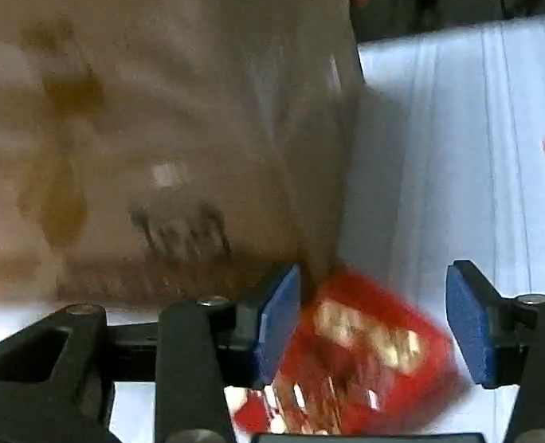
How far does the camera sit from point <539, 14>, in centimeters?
Around 90 centimeters.
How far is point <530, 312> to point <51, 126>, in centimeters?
Around 21 centimeters.
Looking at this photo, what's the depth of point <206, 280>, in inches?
Around 11 inches.
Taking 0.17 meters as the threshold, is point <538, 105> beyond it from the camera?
Yes.
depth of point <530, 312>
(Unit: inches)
Around 4 inches.
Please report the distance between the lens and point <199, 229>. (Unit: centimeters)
Around 27 centimeters.
